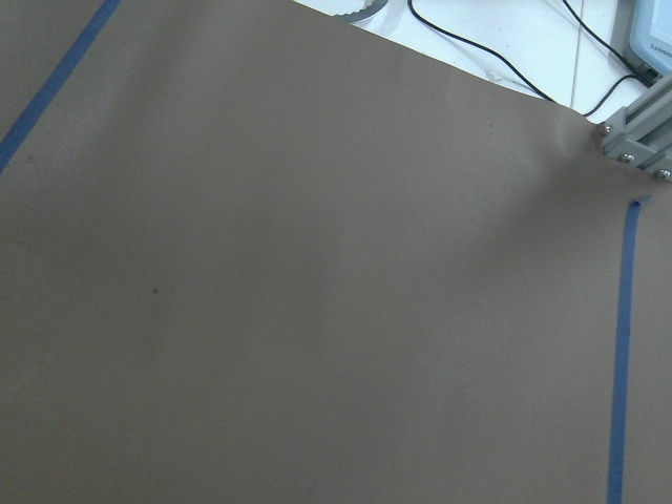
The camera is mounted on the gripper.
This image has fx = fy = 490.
From the camera's point of view, which is nearer: the spot at [549, 170] or the spot at [141, 234]? Format: JSON
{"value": "spot at [141, 234]"}
How far are the spot at [354, 434] and the spot at [422, 131] from each other? I need it in mm. No need to be exact. Format: JSON
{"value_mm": 210}
depth of the spot at [135, 395]
I need it in mm. No need to be exact. Format: JSON
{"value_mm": 248}
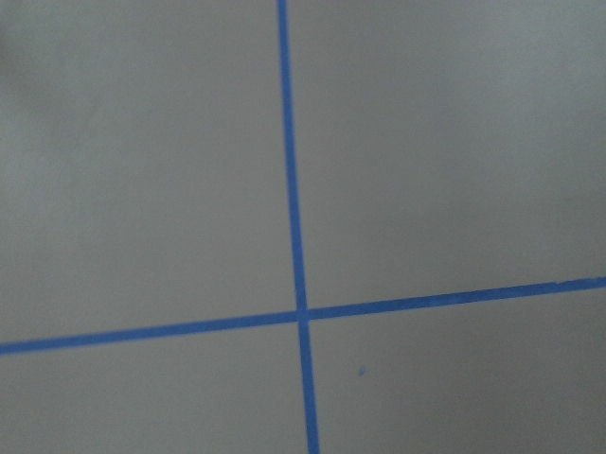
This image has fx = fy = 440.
How far are the spot at [539, 276] and the spot at [379, 191] from each other? I need it in mm. No need to be exact. Format: JSON
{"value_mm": 165}
depth of the spot at [46, 386]
I need it in mm. No need to be exact. Format: JSON
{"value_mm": 397}
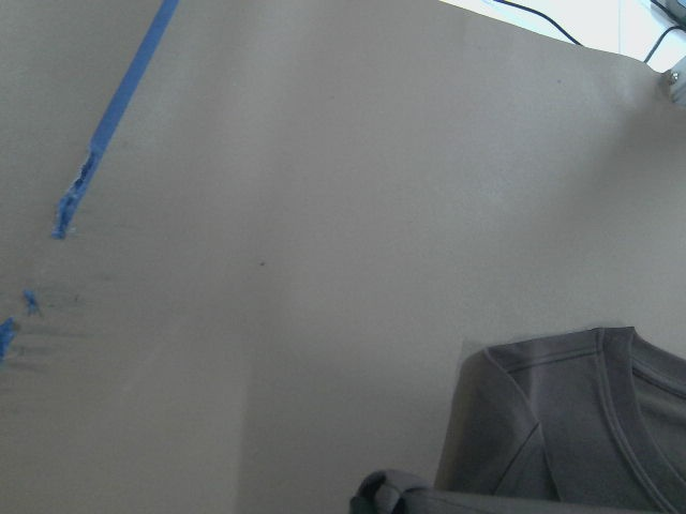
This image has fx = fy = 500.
How far are the spot at [556, 316] and the spot at [640, 193] from each other? I need it in mm. No need to be exact. Format: JSON
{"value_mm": 120}
depth of the spot at [556, 316]
I need it in mm. No need to be exact. Format: JSON
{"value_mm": 302}
